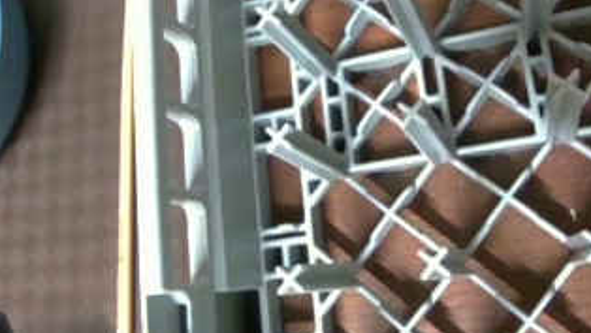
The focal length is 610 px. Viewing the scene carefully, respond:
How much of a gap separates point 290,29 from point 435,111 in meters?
0.084

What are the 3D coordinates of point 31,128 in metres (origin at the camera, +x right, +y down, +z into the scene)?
(-0.173, -0.025, 0.403)

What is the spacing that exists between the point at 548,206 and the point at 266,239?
0.139 metres

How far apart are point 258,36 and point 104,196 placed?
135 millimetres

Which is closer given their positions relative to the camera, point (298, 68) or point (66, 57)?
point (298, 68)

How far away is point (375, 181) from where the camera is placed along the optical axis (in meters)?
0.307

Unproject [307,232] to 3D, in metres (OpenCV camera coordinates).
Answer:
(0.006, 0.033, 0.309)

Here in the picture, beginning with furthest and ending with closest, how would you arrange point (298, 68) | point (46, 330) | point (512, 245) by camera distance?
point (46, 330) → point (298, 68) → point (512, 245)

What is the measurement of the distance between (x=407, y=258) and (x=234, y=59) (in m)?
0.138

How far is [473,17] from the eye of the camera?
0.301 metres

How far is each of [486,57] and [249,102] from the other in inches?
4.94

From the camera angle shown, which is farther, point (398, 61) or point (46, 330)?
point (46, 330)

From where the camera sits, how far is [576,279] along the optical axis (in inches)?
10.65

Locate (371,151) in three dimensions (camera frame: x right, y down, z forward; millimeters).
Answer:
(39, -8, 310)

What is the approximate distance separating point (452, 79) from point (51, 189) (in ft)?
0.834

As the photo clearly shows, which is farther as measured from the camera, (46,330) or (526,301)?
(46,330)

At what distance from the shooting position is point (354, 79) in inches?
12.55

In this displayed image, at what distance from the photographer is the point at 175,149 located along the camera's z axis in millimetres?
283

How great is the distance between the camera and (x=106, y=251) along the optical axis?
0.366 m

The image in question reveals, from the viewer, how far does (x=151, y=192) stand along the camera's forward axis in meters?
0.246

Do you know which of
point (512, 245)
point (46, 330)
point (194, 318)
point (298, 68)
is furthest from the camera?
point (46, 330)

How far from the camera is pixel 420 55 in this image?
0.980ft

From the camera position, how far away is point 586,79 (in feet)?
0.900
